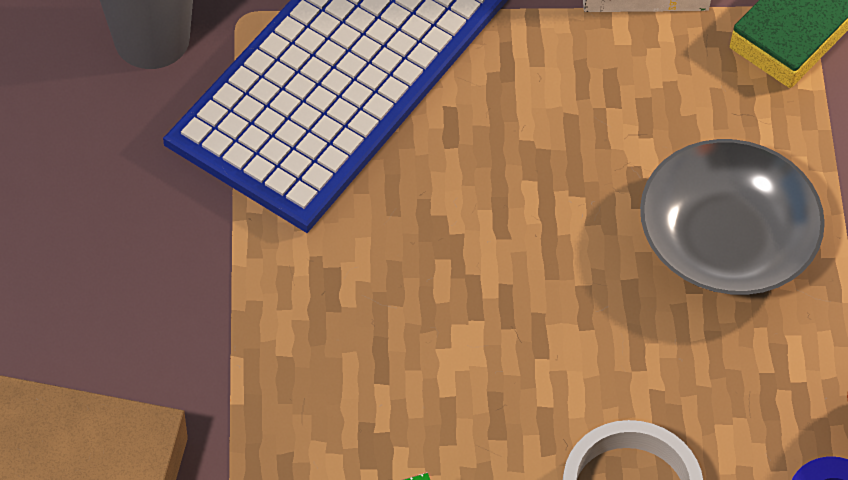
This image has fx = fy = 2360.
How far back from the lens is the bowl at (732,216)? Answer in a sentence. From the viewpoint of this photo, the bowl at (732,216) is 5.6 feet away.
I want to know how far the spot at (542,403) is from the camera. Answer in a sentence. In this image, the depth of the spot at (542,403) is roughly 5.3 feet.
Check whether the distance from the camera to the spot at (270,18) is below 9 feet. yes
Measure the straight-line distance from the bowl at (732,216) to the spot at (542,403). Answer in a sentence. The segment joining the bowl at (732,216) and the spot at (542,403) has a length of 0.7 feet.
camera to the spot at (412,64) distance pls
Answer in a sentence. From the viewpoint of this photo, the spot at (412,64) is 5.8 feet away.
